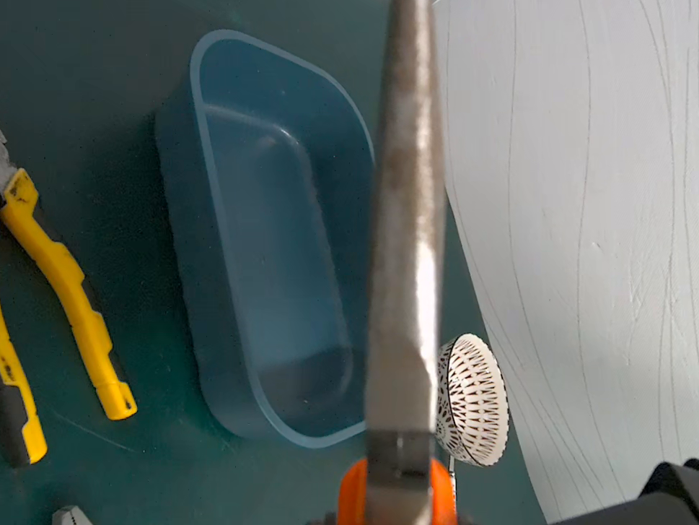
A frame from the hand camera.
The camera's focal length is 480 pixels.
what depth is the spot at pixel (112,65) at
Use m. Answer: 0.319m.
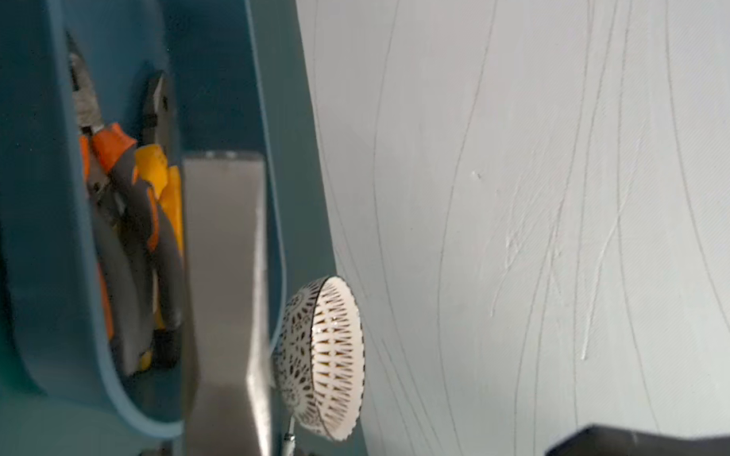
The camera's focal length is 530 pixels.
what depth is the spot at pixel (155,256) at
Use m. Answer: 0.240m.
